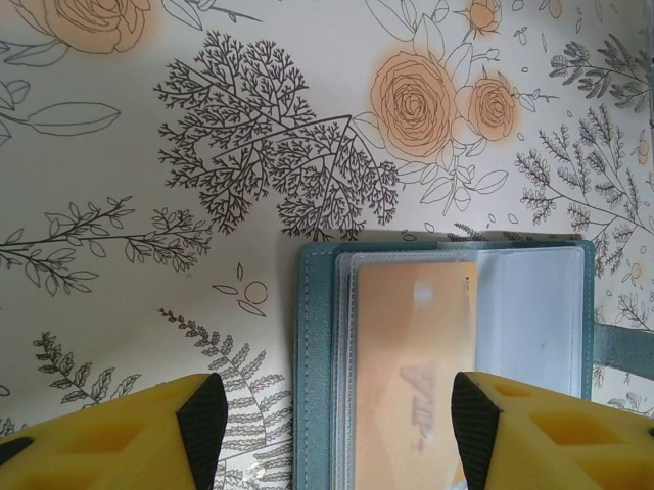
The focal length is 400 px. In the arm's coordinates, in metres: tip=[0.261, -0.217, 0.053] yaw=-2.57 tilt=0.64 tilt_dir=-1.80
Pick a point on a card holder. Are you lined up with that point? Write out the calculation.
Card holder: at (315, 337)
Where the gripper would land, going straight down: (278, 350)
Error right in the image ≈ 0.010 m
Error up in the image ≈ 0.004 m
Image right, in the arm's axes = (cos(yaw), sin(yaw)) = (cos(-2.57), sin(-2.57)) = (-0.841, -0.541)
Image up, in the arm's axes = (-sin(yaw), cos(yaw)) = (0.541, -0.841)
Move = error right * image right + error up * image up = 0.010 * (-0.841, -0.541) + 0.004 * (0.541, -0.841) = (-0.006, -0.009) m
New position = tip + move = (0.261, -0.217) + (-0.006, -0.009) = (0.255, -0.226) m
Distance to move = sqrt((-0.006)^2 + (-0.009)^2) = 0.011 m
Lined up (within 0.02 m)? 0.011 < 0.02, so yes
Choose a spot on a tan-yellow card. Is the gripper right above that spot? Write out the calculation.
Tan-yellow card: at (409, 347)
Where the gripper would land, going straight down: (278, 350)
Error right in the image ≈ 0.044 m
Error up in the image ≈ -0.002 m
Image right, in the arm's axes = (cos(yaw), sin(yaw)) = (cos(-2.57), sin(-2.57)) = (-0.841, -0.541)
Image up, in the arm's axes = (-sin(yaw), cos(yaw)) = (0.541, -0.841)
Move = error right * image right + error up * image up = 0.044 * (-0.841, -0.541) + (-0.002) * (0.541, -0.841) = (-0.038, -0.022) m
New position = tip + move = (0.261, -0.217) + (-0.038, -0.022) = (0.223, -0.239) m
Distance to move = sqrt((-0.038)^2 + (-0.022)^2) = 0.044 m
Lined up (within 0.02 m)? 0.044 >= 0.02, so no
